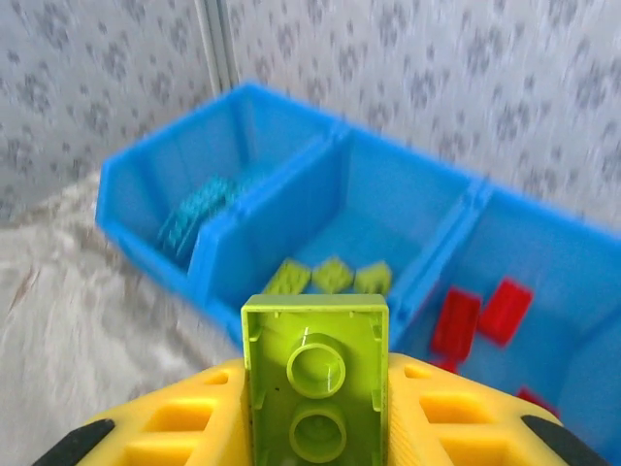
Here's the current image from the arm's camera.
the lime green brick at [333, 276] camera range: 15.1 in
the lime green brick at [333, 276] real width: 1.4 in
